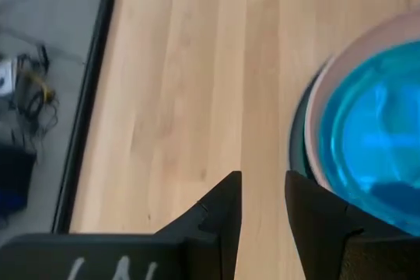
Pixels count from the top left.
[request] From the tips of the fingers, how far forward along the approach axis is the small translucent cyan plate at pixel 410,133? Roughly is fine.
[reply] Around 10 centimetres.
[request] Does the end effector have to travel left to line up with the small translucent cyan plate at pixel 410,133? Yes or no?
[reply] No.
